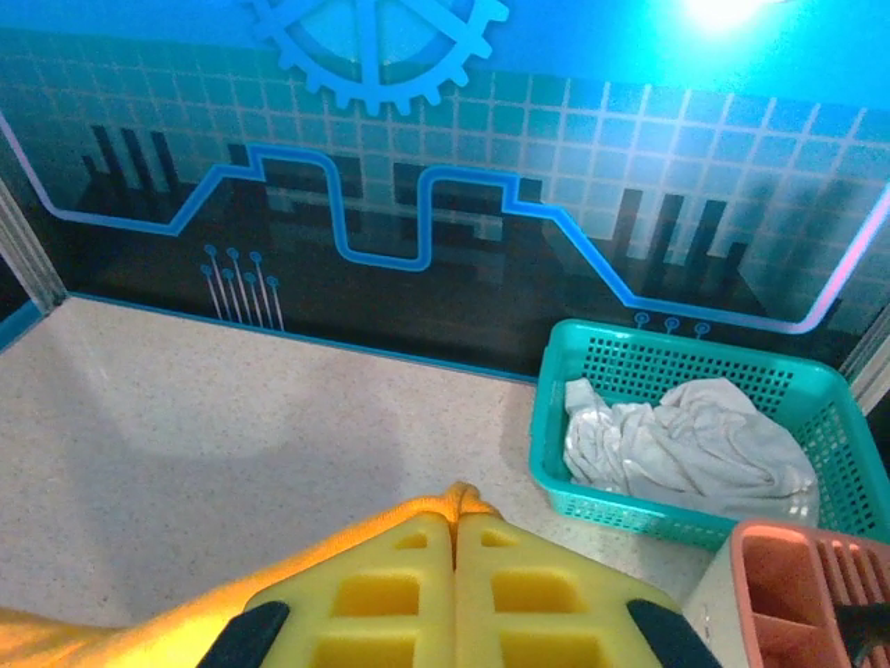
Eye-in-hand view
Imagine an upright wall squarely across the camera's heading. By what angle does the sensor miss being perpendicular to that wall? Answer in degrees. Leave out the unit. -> 48
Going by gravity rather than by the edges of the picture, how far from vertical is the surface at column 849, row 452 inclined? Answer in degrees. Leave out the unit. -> 10
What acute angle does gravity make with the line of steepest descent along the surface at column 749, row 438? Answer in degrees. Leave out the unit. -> 86
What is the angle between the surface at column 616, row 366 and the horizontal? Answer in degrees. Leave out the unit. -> 78
